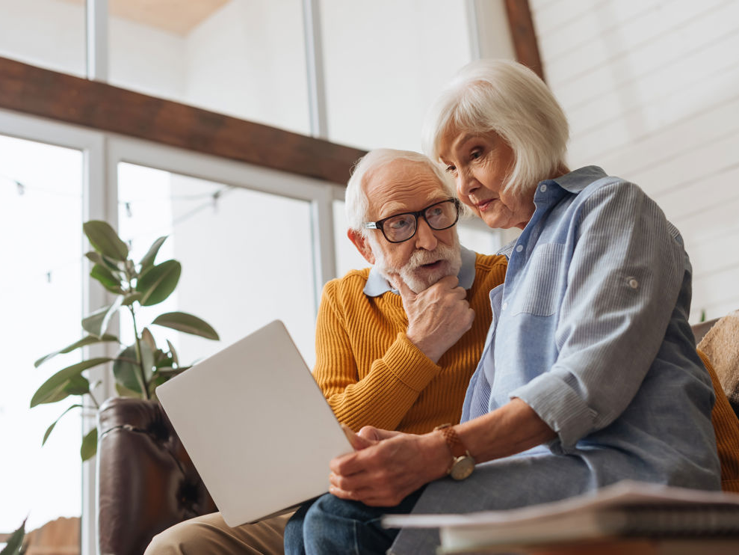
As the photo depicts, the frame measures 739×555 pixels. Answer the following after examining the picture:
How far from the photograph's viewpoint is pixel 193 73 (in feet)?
11.5

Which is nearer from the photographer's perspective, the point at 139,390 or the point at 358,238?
the point at 358,238

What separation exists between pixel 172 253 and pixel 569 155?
7.87 ft

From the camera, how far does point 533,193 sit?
138 centimetres

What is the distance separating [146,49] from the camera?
3399mm

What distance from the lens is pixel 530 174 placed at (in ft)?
4.41

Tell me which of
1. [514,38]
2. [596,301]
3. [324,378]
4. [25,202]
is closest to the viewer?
[596,301]

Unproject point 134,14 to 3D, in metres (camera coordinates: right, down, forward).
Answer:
(-1.03, -1.15, 3.40)

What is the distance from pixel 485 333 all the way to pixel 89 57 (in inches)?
90.5

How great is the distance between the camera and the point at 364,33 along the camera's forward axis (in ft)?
13.8

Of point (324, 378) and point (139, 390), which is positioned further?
point (139, 390)

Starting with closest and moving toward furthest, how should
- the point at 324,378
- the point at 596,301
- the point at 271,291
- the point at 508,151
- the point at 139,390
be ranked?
the point at 596,301
the point at 508,151
the point at 324,378
the point at 139,390
the point at 271,291

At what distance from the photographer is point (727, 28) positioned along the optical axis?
369 centimetres

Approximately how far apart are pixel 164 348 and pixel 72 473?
0.58m

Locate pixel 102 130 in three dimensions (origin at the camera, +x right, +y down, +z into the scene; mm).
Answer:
(-1054, -580, 3078)

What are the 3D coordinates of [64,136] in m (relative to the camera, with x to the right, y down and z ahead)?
(-1.17, -0.54, 2.99)

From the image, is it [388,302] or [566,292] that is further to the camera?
[388,302]

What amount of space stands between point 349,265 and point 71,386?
1708mm

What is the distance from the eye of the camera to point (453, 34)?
4347mm

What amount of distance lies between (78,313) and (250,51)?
1.58 metres

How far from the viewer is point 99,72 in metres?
3.16

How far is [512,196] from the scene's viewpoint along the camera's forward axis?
54.6 inches

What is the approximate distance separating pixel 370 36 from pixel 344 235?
1.20 meters
